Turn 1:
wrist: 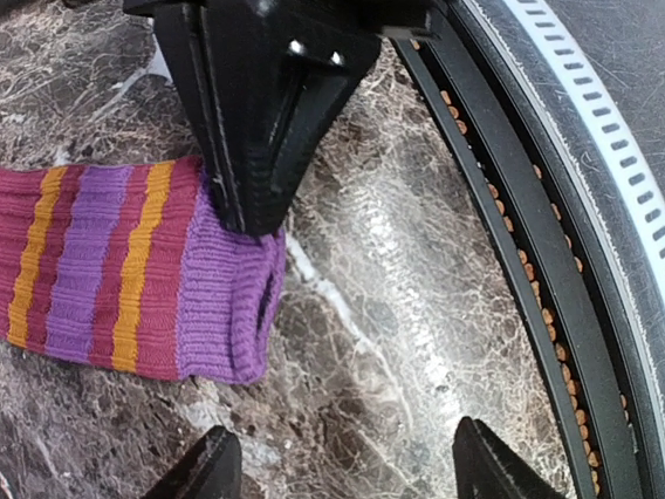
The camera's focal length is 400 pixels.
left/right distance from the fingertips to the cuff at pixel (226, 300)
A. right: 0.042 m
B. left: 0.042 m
B
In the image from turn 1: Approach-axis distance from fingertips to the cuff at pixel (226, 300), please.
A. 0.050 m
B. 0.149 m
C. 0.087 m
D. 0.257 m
A
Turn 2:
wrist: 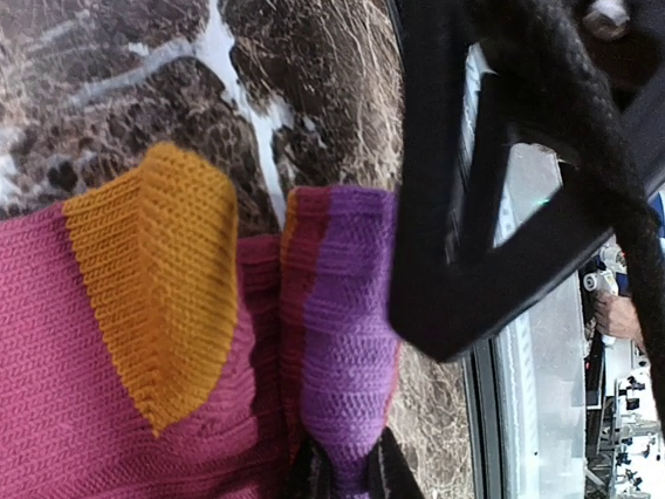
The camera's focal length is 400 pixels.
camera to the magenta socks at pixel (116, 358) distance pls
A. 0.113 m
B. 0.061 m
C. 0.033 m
B
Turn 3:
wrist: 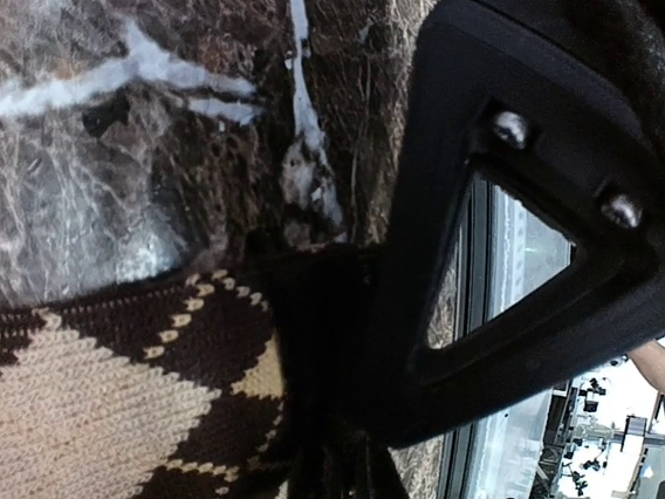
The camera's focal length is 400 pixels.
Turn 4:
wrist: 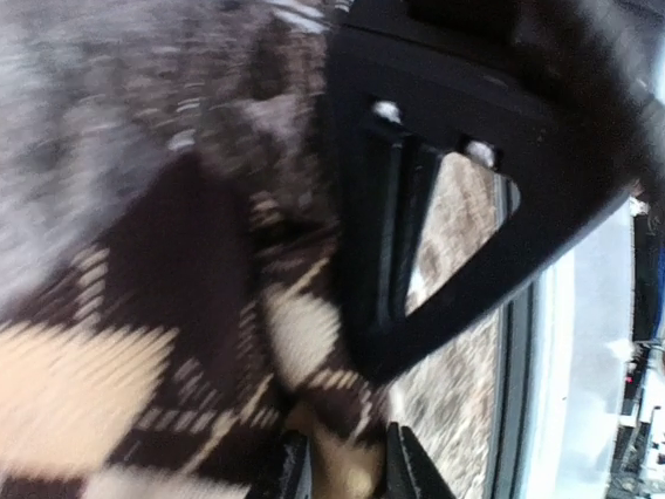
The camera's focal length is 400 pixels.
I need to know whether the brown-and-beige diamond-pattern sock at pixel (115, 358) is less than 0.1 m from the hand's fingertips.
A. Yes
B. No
A
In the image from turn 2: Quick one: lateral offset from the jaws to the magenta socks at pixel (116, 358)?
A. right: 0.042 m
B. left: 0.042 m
B
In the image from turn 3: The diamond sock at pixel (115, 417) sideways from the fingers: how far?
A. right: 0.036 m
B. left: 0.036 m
B
